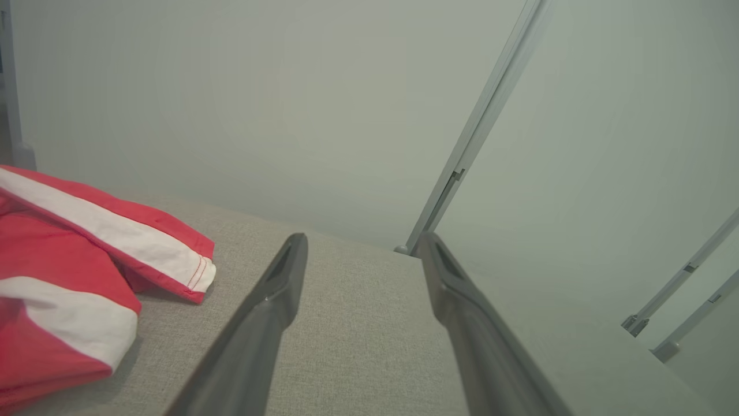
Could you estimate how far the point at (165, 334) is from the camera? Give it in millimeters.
228 mm.

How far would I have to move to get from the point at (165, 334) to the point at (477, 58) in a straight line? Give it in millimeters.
737 mm.

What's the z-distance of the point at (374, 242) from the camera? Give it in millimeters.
823 mm.

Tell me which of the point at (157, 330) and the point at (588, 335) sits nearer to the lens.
The point at (157, 330).

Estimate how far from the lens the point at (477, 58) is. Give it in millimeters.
631 mm.

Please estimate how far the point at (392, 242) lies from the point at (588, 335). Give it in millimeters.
489 mm.

